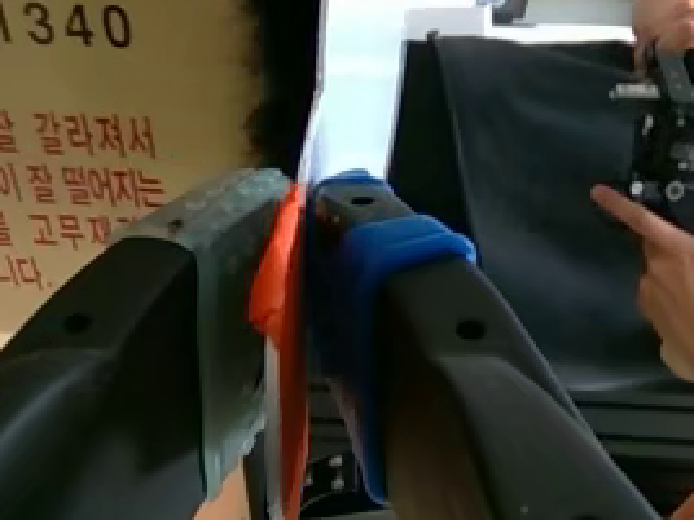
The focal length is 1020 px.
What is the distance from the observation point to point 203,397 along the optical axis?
0.102 meters

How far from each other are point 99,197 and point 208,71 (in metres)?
0.029

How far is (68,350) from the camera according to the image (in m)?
0.081

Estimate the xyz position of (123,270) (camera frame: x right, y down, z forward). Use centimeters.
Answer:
(-2.0, 0.1, 9.4)

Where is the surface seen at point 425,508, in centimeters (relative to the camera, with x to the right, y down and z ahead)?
(0.7, 2.1, 8.6)

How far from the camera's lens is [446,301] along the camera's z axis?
0.298ft

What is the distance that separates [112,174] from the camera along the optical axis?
0.142 m

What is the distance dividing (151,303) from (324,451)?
69.0cm

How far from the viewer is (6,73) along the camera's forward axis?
132mm

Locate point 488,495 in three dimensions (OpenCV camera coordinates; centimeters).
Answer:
(0.9, 1.5, 6.7)

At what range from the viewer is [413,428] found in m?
0.088

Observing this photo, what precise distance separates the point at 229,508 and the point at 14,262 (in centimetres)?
51.4

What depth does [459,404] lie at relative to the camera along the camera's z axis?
0.075 metres

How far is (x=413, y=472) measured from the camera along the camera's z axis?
90 millimetres

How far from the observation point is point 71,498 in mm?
76
